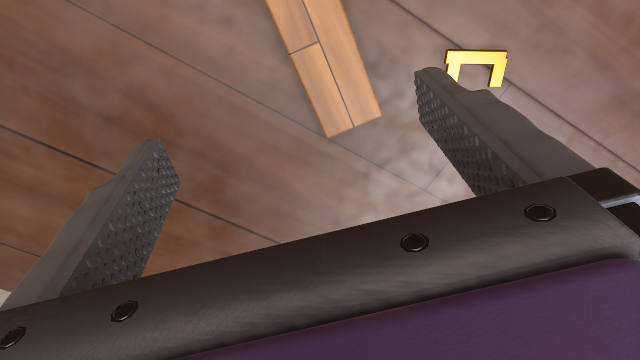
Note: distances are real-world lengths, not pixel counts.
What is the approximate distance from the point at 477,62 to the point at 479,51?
1.0 centimetres

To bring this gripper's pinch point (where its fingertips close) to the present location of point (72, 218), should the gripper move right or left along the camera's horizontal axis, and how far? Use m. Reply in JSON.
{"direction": "left", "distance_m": 0.065}

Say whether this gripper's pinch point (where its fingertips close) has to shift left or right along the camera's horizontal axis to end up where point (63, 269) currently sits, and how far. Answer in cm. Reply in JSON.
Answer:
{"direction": "left", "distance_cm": 5.4}

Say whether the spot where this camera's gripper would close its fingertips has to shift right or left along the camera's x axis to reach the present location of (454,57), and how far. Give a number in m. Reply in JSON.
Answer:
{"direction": "right", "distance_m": 0.138}

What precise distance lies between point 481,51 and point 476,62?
1.1 centimetres

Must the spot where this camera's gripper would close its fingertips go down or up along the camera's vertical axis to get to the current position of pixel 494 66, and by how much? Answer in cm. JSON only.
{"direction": "up", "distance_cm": 8.7}

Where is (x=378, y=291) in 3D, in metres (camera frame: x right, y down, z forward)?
(0.009, 0.016, 0.062)

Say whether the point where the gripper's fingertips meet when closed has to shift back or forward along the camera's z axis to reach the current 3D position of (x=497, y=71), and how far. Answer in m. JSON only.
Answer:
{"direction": "forward", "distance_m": 0.221}

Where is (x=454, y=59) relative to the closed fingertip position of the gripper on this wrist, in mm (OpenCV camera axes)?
(139, -91, 212)

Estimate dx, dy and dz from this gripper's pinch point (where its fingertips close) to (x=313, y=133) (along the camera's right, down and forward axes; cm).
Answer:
(0.6, -2.5, 24.1)

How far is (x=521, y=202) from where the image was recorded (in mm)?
71

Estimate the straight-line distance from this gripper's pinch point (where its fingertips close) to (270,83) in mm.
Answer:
226

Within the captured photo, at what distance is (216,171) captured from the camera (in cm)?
43.7

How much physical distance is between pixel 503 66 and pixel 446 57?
0.190 ft

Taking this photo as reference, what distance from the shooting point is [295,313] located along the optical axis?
6.2 cm

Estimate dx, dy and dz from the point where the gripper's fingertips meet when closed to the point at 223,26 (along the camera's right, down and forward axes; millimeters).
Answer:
(-72, -113, 185)

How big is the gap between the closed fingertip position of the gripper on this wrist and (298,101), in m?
0.23

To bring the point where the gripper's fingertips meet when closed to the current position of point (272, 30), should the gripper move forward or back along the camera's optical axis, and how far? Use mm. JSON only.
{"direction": "forward", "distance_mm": 190}

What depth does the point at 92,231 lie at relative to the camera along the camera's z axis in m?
0.12

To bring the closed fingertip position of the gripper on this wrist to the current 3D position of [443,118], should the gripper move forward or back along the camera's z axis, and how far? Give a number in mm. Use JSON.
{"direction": "back", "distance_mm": 37}
